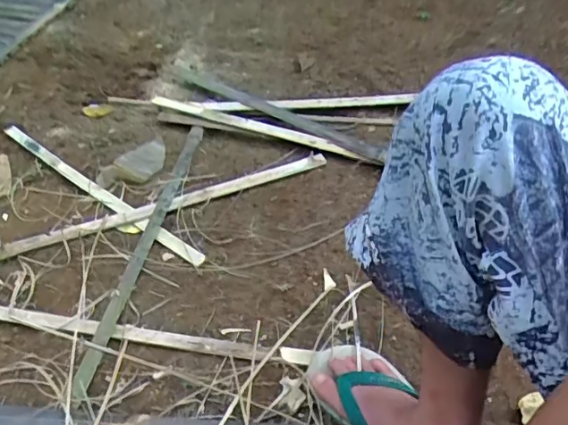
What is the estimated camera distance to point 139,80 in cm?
136.8

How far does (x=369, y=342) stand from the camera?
2.684 feet

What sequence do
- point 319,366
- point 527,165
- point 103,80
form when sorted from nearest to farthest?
point 527,165 → point 319,366 → point 103,80

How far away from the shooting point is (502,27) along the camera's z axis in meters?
1.422

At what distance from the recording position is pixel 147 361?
2.645 feet

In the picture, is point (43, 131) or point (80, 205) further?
point (43, 131)

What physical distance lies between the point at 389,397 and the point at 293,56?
39.29 inches

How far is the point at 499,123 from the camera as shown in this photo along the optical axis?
0.384 m

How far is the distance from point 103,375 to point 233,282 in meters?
0.235

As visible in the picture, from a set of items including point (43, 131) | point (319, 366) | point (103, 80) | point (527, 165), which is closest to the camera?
point (527, 165)

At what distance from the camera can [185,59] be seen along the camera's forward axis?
1474mm

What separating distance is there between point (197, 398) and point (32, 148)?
28.42 inches

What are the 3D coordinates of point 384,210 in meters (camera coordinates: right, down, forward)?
(0.094, -0.002, 0.511)

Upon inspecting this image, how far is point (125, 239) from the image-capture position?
98.5cm

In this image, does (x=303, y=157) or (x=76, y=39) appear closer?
(x=303, y=157)

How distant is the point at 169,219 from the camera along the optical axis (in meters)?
1.004

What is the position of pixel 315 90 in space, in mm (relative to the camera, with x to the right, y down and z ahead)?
(75, -289, 1293)

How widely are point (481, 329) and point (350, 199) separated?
553 mm

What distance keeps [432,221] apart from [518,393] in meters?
0.397

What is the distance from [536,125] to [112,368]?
2.213 ft

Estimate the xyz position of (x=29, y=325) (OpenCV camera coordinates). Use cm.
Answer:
(-38.9, 17.3, 86.1)

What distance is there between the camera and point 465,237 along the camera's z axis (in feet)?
1.424
